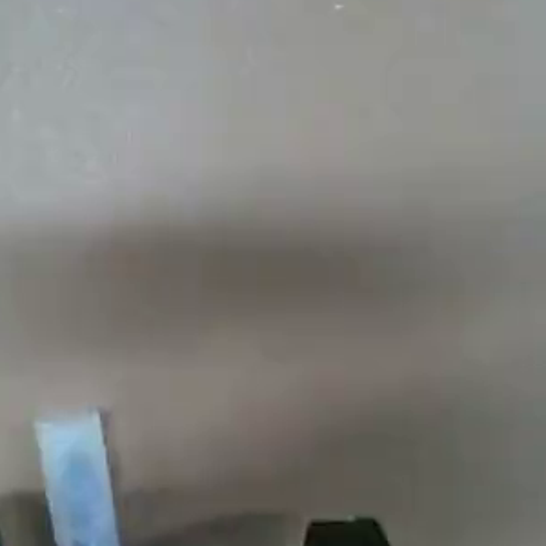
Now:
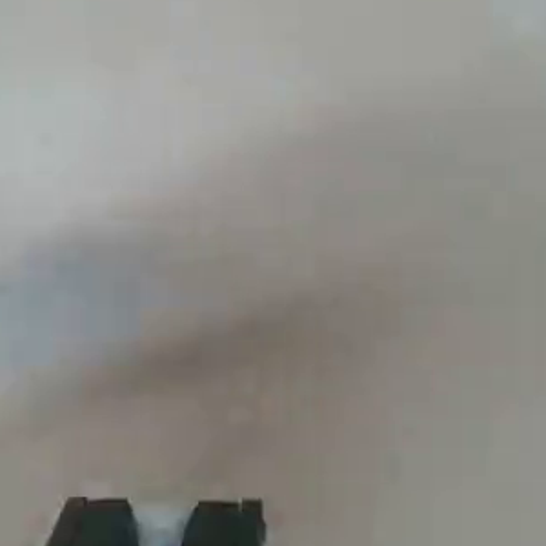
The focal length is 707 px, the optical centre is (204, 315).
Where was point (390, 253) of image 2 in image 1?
[148, 265]
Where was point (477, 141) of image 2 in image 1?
[396, 38]
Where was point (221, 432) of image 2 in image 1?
out of view
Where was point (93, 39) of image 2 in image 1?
out of view
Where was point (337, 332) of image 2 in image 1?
[2, 420]
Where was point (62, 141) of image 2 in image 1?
out of view
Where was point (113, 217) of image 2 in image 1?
out of view
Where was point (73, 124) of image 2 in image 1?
out of view
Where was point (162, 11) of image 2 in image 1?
out of view
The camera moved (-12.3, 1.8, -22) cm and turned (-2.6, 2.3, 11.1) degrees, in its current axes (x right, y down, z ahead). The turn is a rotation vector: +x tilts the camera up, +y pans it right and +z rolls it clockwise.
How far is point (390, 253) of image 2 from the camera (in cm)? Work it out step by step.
In image 1: (148, 265)
Lens distortion: small
Corrected for the turn = (148, 265) rotated by (2.6, -2.3, -11.1) degrees = (107, 247)
Parallax in x = 107 - 390 = -283 px
Pixels from centre = 107 - 204 = -97 px
Depth = (focal length * move right - pixels from centre * move ahead) / parallax = (707 * (-12.3) - (-97) * (-22)) / (-283) = (-8696.1 - 2134) / (-283) = -10830.1 / (-283) = 38.3 cm
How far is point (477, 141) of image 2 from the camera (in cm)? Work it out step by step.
In image 1: (396, 38)
Lens distortion: small
Corrected for the turn = (396, 38) rotated by (2.6, -2.3, -11.1) degrees = (309, -27)
Parallax in x = 309 - 477 = -168 px
Pixels from centre = 309 - 204 = 105 px
Depth = (focal length * move right - pixels from centre * move ahead) / parallax = (707 * (-12.3) - 105 * (-22)) / (-168) = (-8696.1 - (-2310)) / (-168) = -6386.1 / (-168) = 38.0 cm
